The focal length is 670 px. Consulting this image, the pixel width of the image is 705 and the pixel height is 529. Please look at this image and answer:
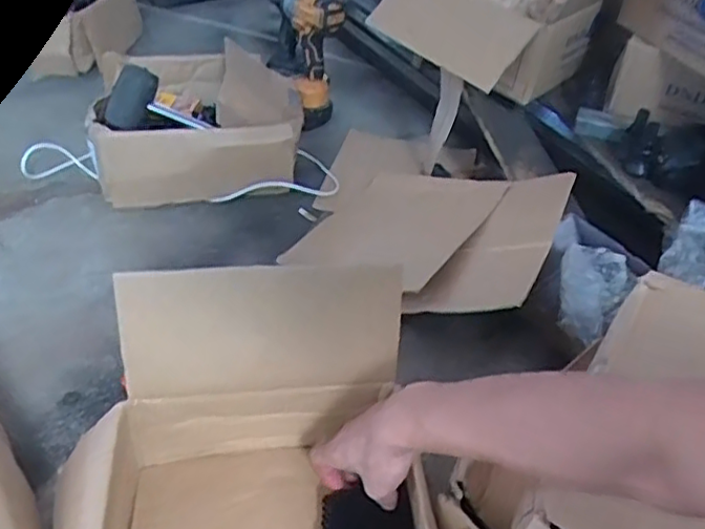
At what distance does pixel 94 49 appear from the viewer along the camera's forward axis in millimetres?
1571

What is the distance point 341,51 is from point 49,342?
1300mm

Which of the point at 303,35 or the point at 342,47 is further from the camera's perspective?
the point at 342,47

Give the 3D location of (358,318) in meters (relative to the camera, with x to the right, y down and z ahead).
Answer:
(0.006, 0.053, 0.660)

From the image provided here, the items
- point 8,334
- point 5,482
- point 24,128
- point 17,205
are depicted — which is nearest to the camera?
point 5,482

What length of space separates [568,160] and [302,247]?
0.645m

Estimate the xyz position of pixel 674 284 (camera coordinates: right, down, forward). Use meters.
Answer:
(0.303, 0.019, 0.631)

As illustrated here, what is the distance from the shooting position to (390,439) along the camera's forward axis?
540 millimetres

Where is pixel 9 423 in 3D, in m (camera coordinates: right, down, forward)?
(-0.397, 0.184, 0.775)

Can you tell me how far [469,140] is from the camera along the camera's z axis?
1.386m

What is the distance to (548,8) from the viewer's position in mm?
1439

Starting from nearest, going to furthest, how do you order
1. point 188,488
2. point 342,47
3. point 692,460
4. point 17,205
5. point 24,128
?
point 692,460 → point 188,488 → point 17,205 → point 24,128 → point 342,47

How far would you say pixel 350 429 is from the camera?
61.6 centimetres

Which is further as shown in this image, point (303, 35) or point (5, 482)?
point (303, 35)

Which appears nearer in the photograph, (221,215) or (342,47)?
(221,215)

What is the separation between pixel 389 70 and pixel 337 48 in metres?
0.284

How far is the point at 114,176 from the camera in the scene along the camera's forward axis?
1.098 metres

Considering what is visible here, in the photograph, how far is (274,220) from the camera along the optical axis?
1156mm

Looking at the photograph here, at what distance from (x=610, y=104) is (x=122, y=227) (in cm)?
85.1

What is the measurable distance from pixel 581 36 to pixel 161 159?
759 millimetres

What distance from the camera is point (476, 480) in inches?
23.65

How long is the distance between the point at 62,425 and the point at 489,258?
586mm

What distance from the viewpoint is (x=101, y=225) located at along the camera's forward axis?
1120 mm
